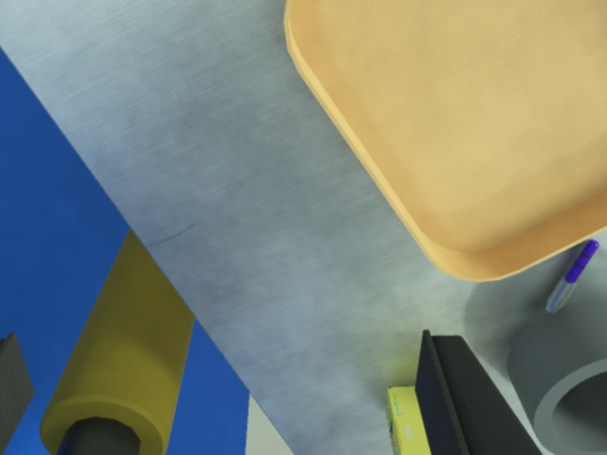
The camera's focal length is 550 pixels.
> the camera and the plug at pixel <571, 278> less than 20 inches apart? True or false?
True.
> Tell me by how much pixel <365, 405> is farther from the camera than pixel <322, 90>. Round it.
5 inches.
> i need the depth for pixel <370, 353>
Round it.
15 inches.
> More than 4 inches between the camera and pixel <429, 9>? True or false?
True.
> Work out how far pixel <439, 227> is from the camera's viewpoint. Round it.
13 inches.
